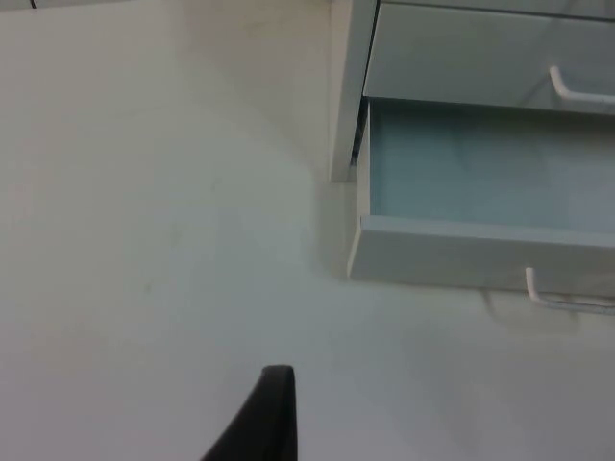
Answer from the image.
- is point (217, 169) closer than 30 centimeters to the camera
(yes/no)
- No.
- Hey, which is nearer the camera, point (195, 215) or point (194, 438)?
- Point (194, 438).
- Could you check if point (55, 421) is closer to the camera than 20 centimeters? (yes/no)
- No.
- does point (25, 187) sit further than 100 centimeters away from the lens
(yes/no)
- No.
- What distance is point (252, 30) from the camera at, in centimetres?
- 61.0 centimeters.
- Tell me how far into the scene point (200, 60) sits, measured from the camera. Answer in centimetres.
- 58.0 centimeters.
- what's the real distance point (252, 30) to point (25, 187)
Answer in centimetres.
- 27.6 centimeters.
